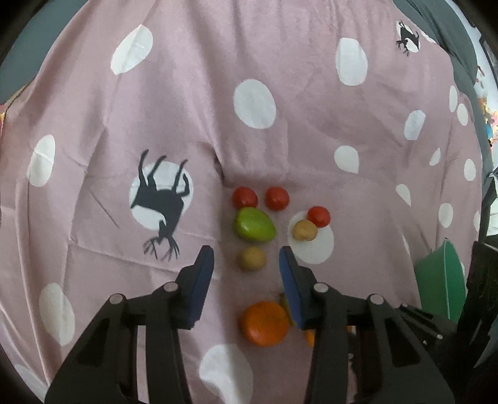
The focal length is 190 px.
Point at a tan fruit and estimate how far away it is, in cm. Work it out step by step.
Position in the image: (305, 230)
Opposite edges: (305, 219), (305, 241)
Apparent size = 241 - 219 = 22 px
Real size ~ 2.5 cm
Distance from the camera = focal length * real size / apparent size = 190 * 2.5 / 22 = 21.6 cm
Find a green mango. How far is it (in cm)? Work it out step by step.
Position in the image: (253, 225)
Opposite edges: (234, 222), (274, 226)
Apparent size = sqrt((274 - 234)**2 + (226 - 222)**2) = 40 px
Real size ~ 4.0 cm
Distance from the camera = focal length * real size / apparent size = 190 * 4.0 / 40 = 19.0 cm
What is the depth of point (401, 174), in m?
0.346
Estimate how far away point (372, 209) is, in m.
0.260
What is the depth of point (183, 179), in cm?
18.7
